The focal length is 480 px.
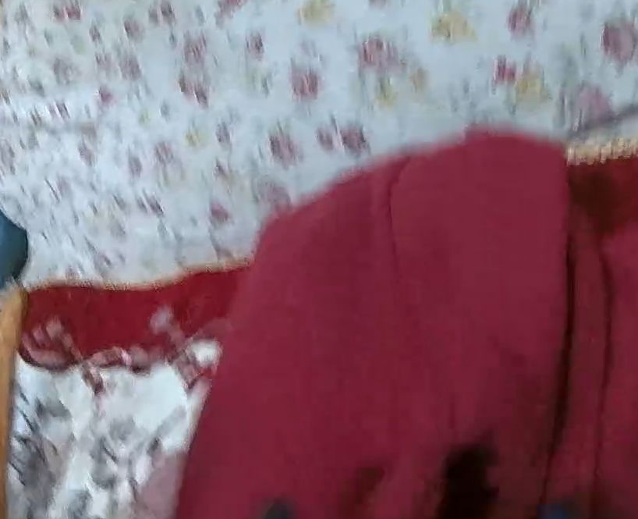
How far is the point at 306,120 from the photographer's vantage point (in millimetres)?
365

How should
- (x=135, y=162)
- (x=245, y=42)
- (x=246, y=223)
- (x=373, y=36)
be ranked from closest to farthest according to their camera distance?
(x=373, y=36) → (x=245, y=42) → (x=246, y=223) → (x=135, y=162)

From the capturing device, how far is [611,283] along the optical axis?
152mm

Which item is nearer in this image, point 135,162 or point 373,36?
point 373,36

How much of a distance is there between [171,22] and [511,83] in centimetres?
31.6

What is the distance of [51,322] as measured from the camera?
1.977 ft

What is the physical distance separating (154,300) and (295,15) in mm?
365

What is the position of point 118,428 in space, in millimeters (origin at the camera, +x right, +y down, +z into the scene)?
(-193, 143, 400)

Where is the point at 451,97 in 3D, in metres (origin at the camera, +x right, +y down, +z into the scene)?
(0.081, -0.110, 0.296)

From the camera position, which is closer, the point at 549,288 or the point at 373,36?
the point at 549,288

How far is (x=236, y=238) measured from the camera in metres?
0.47

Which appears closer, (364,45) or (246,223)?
(364,45)

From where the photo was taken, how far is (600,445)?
11.8cm

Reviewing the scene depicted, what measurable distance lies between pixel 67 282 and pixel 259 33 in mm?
476

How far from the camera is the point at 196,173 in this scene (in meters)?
0.46

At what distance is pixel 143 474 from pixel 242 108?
300mm

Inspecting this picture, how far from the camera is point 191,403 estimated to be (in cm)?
34.1

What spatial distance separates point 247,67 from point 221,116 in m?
0.05

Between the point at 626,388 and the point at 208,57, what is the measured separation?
0.40 m

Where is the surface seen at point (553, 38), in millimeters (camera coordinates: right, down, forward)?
(128, -142, 243)

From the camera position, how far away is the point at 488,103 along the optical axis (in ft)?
0.93

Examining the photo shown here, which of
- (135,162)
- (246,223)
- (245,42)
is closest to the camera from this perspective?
(245,42)

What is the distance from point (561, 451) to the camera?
0.398ft
